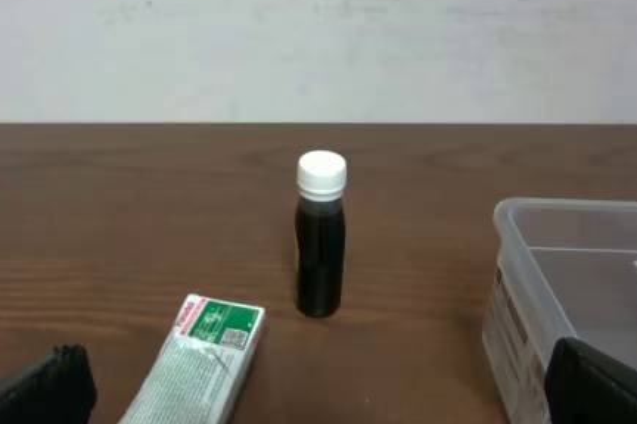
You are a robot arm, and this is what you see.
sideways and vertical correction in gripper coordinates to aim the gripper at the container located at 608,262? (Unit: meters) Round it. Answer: It's 0.19 m right and 0.10 m down.
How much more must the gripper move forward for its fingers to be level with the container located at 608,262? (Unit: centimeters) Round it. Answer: 18 cm from the fingertips.
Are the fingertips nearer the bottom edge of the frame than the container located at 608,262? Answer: Yes.
